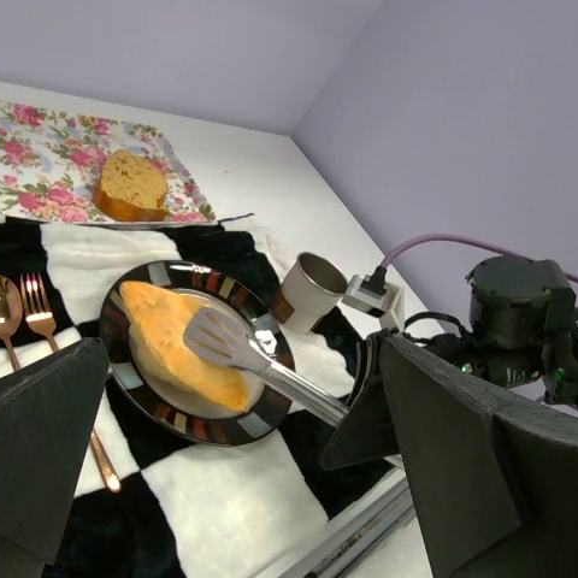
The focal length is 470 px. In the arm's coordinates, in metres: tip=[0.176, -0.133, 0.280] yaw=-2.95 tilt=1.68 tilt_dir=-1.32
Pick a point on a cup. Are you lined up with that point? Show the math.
Cup: pixel (313, 285)
Spot straight below the gripper: (47, 573)
Gap right in the picture ≈ 0.195 m
Gap up in the picture ≈ 0.316 m
Picture right, in the arm's axes = (cos(yaw), sin(yaw)) = (cos(-2.95), sin(-2.95)) = (-0.982, -0.190)
Picture up, in the arm's axes = (-sin(yaw), cos(yaw)) = (0.190, -0.982)
Move = gap right * picture right + gap up * picture up = 0.195 * (-0.982, -0.190) + 0.316 * (0.190, -0.982) = (-0.131, -0.347) m
New position = tip + move = (0.176, -0.133) + (-0.131, -0.347) = (0.045, -0.480) m
Length of the move = sqrt((-0.131)^2 + (-0.347)^2) = 0.371 m
Lined up (within 0.02 m)? 0.371 >= 0.02, so no
